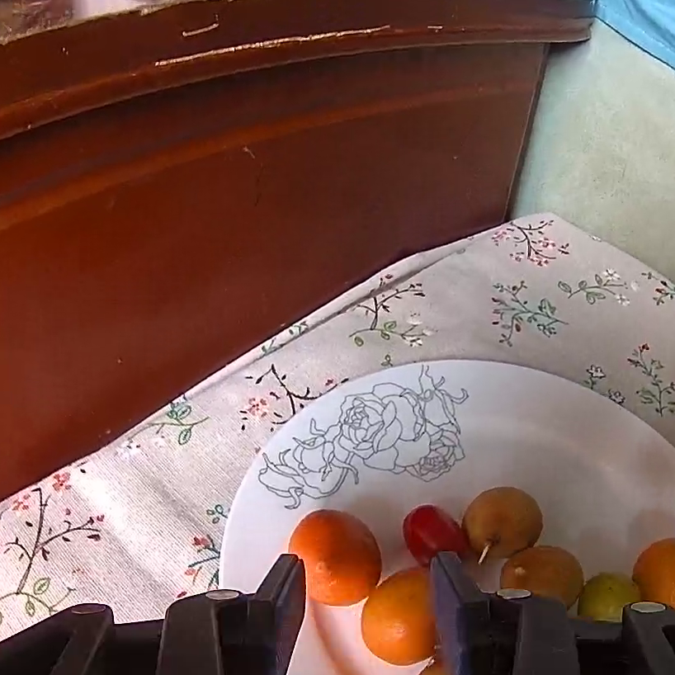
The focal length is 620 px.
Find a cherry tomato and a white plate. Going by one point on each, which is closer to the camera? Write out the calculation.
Cherry tomato: pixel (431, 533), depth ≈ 21.2 cm
White plate: pixel (440, 432), depth ≈ 26.2 cm
Comparison: 21.2 < 26.2
Closer to the camera: cherry tomato
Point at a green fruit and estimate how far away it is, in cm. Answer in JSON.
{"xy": [609, 592], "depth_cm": 18.8}
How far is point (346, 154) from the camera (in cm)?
26.2
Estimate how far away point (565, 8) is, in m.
0.273
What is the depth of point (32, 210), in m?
0.171
